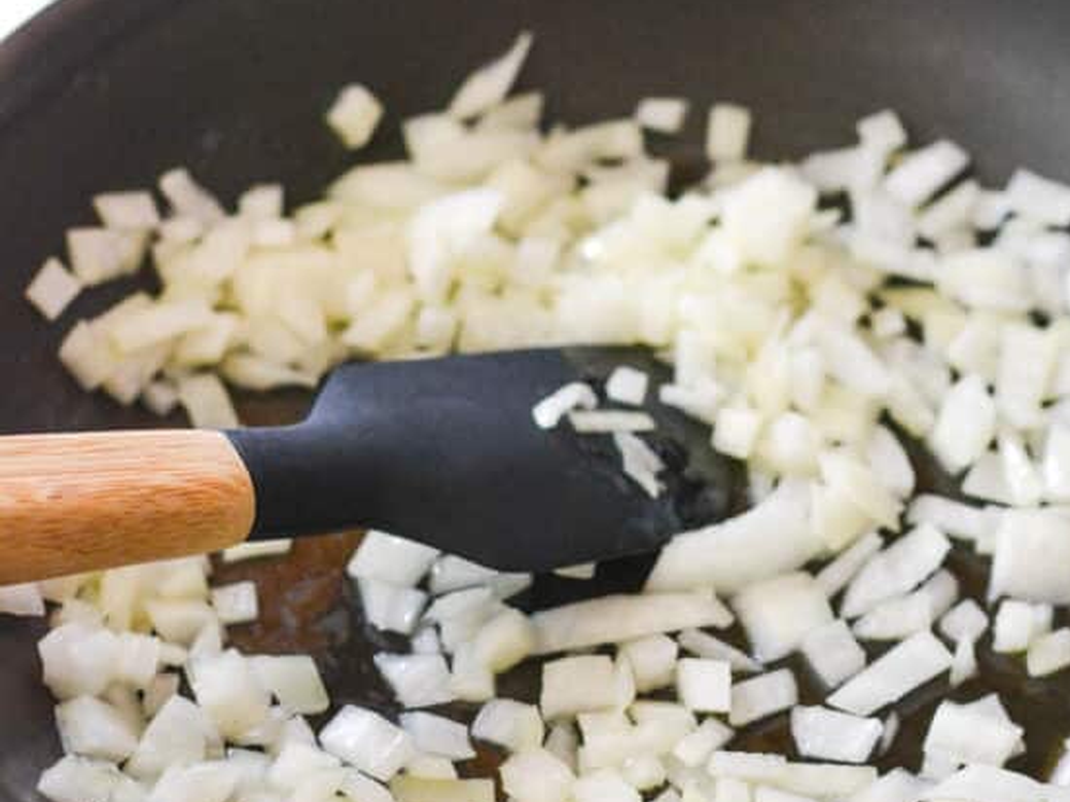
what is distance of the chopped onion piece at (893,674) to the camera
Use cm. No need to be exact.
It's about 71 cm away.

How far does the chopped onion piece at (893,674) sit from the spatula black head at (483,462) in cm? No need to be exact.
Around 10 cm, point to point.

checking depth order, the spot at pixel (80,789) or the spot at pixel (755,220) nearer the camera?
The spot at pixel (80,789) is nearer the lens.

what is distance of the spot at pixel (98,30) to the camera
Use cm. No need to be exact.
Looks like 73 cm.

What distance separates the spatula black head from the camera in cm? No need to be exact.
Roughly 70 cm.

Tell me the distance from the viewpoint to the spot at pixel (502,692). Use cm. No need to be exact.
Around 71 cm.

